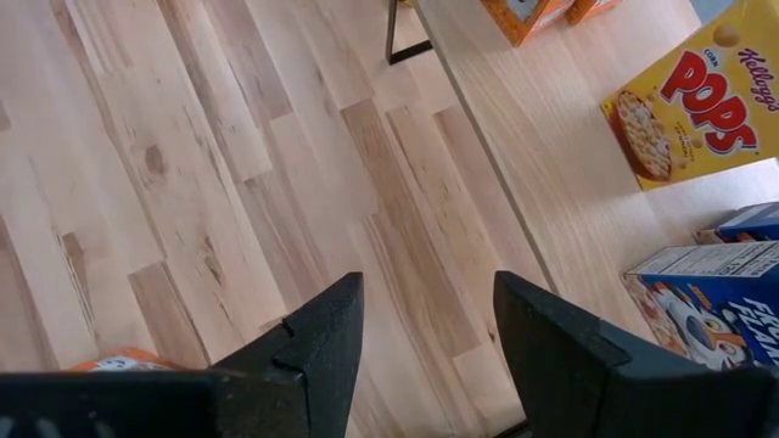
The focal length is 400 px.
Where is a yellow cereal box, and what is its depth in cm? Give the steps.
Location: (694, 113)
Edges: (686, 40), (721, 170)
Apparent span = sqrt((721 - 686)^2 + (170 - 40)^2) = 135 px
Physical span: about 7.3 cm
Depth = focal length * physical span / apparent span = 400 * 7.3 / 135 = 21.6 cm
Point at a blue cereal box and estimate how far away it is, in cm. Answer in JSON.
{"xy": [701, 287], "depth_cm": 20.8}
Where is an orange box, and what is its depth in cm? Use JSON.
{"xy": [523, 17], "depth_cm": 26.0}
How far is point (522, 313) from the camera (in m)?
0.085
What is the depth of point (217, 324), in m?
0.394
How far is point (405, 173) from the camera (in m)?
0.424
